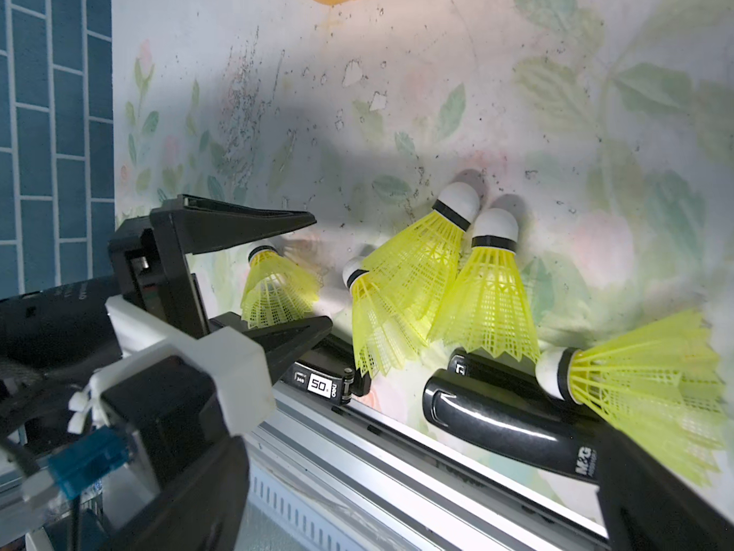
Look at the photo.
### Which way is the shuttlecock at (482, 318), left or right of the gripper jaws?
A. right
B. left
A. right

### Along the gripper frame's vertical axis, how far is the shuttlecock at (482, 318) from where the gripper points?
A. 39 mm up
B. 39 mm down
B. 39 mm down

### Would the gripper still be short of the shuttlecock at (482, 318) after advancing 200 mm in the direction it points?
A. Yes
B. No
B. No

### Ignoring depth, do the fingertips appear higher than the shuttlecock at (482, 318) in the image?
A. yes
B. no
B. no

